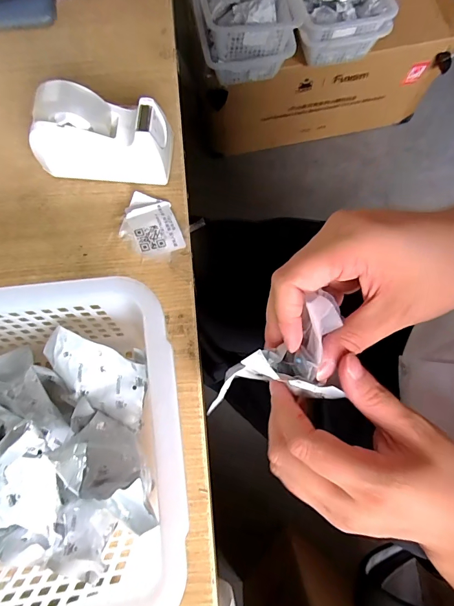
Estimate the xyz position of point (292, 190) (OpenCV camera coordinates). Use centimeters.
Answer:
(22.7, -39.1, 125.5)

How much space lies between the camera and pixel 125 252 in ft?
1.067

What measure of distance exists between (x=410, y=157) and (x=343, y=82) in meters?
0.456

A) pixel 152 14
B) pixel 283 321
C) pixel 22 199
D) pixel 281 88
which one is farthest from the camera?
pixel 281 88

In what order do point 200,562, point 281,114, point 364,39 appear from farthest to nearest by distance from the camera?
point 281,114 → point 364,39 → point 200,562

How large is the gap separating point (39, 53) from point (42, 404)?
0.338 metres

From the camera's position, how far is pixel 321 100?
3.857 feet

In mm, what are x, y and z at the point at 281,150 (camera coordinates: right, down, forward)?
(199, -561, 1336)

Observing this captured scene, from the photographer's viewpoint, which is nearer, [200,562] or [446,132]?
[200,562]

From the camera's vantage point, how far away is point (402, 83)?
3.981ft

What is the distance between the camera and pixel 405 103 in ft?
4.324

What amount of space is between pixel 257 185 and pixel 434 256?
106.9 cm

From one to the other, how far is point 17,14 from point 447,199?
137.8 cm

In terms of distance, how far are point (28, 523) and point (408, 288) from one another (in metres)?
0.261

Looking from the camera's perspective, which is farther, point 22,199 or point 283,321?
point 22,199

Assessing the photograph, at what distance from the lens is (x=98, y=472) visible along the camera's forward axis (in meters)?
0.226

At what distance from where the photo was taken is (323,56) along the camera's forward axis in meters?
0.953

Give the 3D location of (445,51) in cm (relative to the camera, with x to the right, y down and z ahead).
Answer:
(68.3, -78.7, 113.4)

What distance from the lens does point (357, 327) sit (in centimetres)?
22.6

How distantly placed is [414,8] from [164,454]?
153.2 cm

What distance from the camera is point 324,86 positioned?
1.118m

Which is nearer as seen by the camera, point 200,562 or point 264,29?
point 200,562

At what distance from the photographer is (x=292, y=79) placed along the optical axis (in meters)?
1.036
